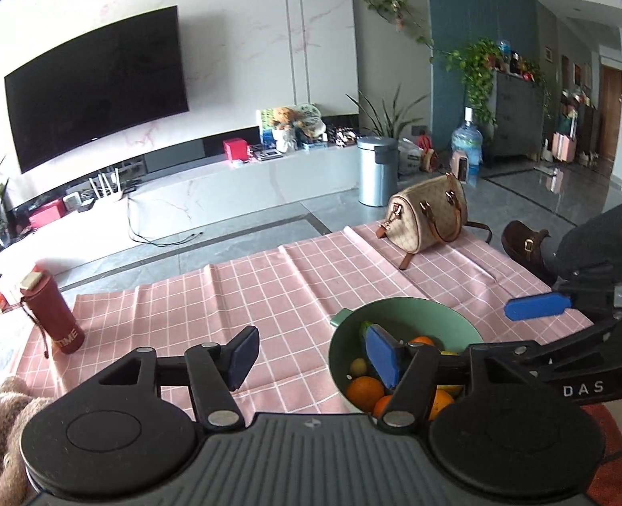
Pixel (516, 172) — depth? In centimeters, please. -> 238.4 cm
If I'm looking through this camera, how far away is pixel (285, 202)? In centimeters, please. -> 187.8 cm
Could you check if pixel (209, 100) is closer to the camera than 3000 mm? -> yep
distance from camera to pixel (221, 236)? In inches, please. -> 62.9 in
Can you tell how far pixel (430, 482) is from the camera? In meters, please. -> 0.036 m
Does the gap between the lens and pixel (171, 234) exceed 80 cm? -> yep
